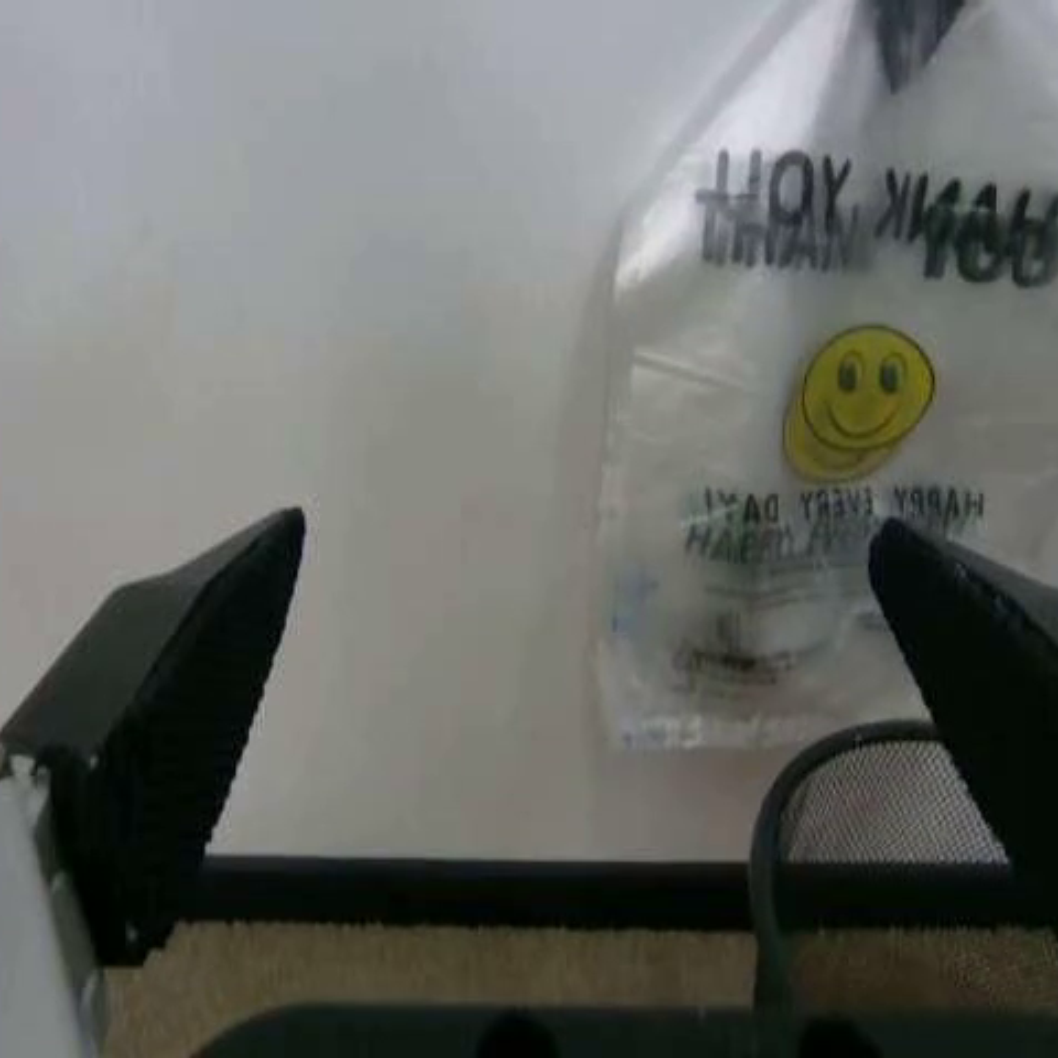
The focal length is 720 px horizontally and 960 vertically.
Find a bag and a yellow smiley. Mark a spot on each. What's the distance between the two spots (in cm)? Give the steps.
Bag: at (887, 298), depth ≈ 43.6 cm
Yellow smiley: at (867, 386), depth ≈ 45.0 cm
Gap across the image ≈ 3.9 cm
Depth gap = 45.0 - 43.6 = 1.4 cm
Distance = √(gap across the image² + depth gap²) = √(3.9² + 1.4²) = 4.1 cm
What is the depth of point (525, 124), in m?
0.427
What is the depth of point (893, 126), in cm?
40.5
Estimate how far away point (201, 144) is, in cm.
42.5
